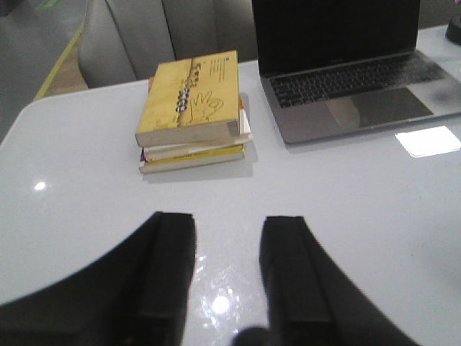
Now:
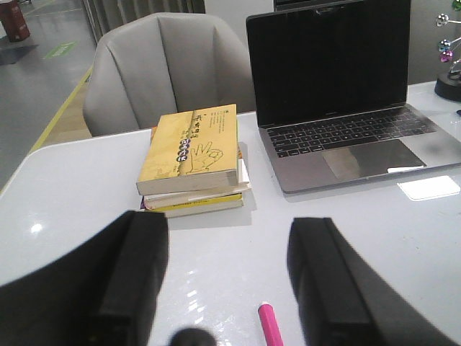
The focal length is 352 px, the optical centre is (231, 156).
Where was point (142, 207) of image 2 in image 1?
[142, 159]
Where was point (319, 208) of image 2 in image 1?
[321, 159]
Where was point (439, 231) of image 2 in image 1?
[443, 180]
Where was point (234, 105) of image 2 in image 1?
[235, 52]
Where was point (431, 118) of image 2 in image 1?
[441, 65]
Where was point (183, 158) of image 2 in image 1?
[182, 108]
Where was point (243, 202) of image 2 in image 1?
[245, 154]
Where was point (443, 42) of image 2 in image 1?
out of view
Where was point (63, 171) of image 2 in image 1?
[61, 124]
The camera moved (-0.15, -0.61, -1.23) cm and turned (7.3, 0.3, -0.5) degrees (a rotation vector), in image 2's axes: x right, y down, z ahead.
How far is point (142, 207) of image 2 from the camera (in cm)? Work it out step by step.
Same point in image 1: (142, 159)
Lens distortion: small
Corrected for the turn = (142, 159) rotated by (-7.3, -0.3, 0.5) degrees = (139, 203)
Shift in y = 203 - 207 = -4 px, too small to triangulate
Estimated depth: about 52.2 cm
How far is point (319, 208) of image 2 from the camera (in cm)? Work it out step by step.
Same point in image 1: (321, 159)
Lens distortion: small
Corrected for the turn = (321, 159) rotated by (-7.3, -0.3, 0.5) degrees = (320, 205)
Shift in y = 205 - 208 = -3 px, too small to triangulate
Estimated depth: about 49.8 cm
